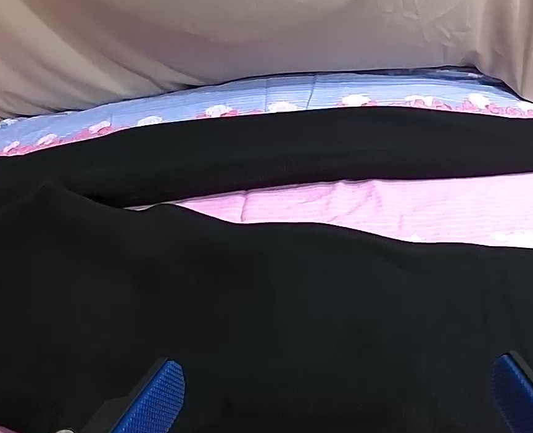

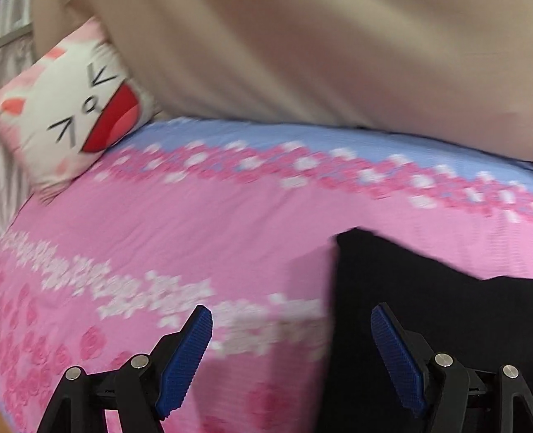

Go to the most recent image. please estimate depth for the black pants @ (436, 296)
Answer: about 19.3cm
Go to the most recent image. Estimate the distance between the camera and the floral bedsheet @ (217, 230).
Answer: about 29.9cm
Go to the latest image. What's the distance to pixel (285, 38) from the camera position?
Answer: about 32.9cm
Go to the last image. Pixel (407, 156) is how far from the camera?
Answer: about 40.0cm
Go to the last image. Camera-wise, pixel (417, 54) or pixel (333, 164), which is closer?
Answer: pixel (417, 54)
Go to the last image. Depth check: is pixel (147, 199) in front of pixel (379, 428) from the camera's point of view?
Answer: no
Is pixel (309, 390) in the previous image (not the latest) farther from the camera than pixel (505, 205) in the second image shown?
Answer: no
